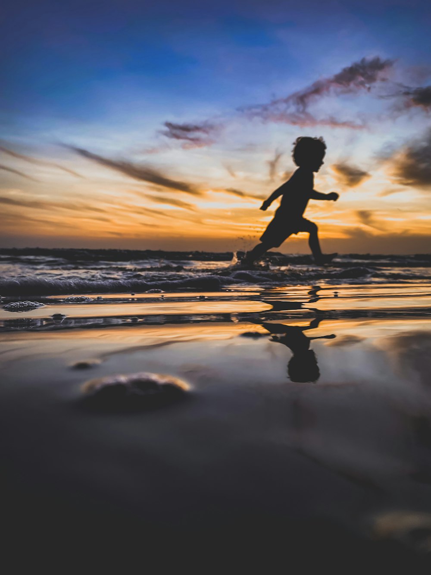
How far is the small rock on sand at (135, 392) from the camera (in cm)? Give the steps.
Opposite edges: (79, 399), (191, 386)
True size ≈ 11.1 cm
Size in pixels = √((191 - 79)² + (399 - 386)²) = 113 px
Focal length ≈ 420 px
Depth = focal length × true size / size in pixels = 420 × 11.1 / 113 = 41.3 cm
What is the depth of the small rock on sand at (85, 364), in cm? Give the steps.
Opposite edges: (70, 366), (100, 362)
True size ≈ 3.9 cm
Size in pixels = √((100 - 70)² + (366 - 362)²) = 30 px
Depth = focal length × true size / size in pixels = 420 × 3.9 / 30 = 54.6 cm
